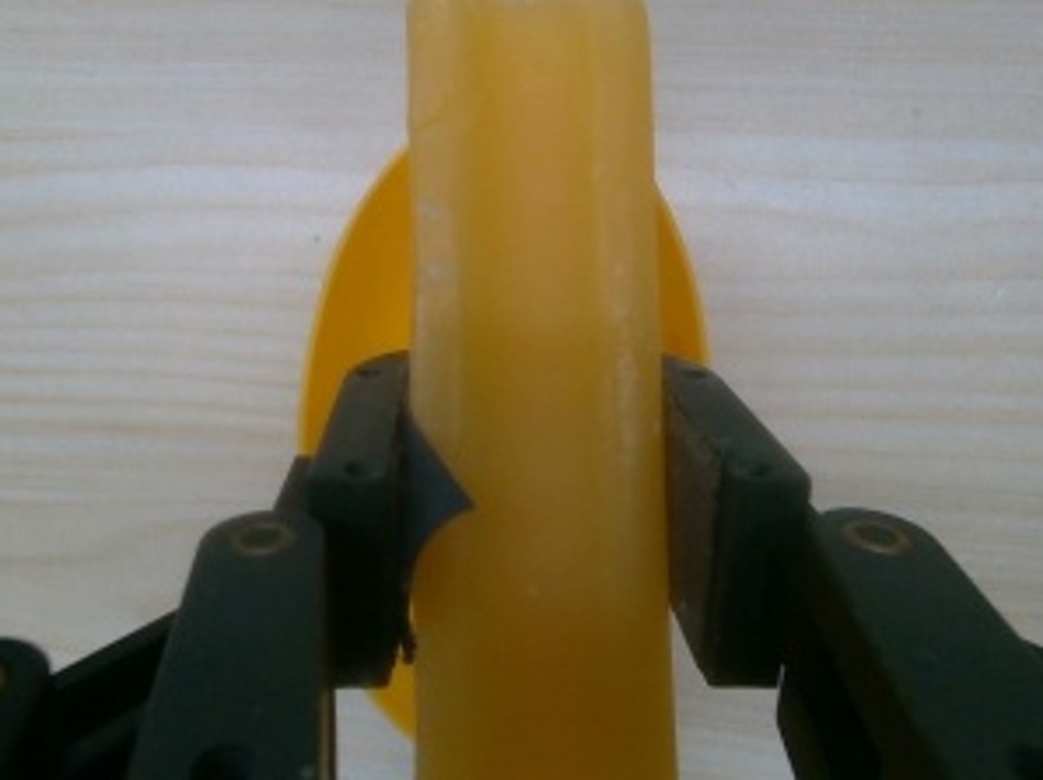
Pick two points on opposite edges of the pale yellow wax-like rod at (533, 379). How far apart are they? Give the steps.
True size ≈ 2.9 cm
Endpoints: (411, 380), (663, 378)
Size in the image = √((663 − 411)² + (380 − 378)²) = 252 px
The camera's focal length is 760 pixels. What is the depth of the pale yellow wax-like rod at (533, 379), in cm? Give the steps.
Distance from the camera = focal length × true size / size in the image = 760 × 2.9 / 252 = 8.7 cm
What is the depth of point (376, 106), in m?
0.199
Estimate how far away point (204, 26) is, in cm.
20.4
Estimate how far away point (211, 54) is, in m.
0.204
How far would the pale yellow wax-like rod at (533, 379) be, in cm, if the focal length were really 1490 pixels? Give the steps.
Distance from the camera = focal length × true size / size in the image = 1490 × 2.9 / 252 = 17.1 cm
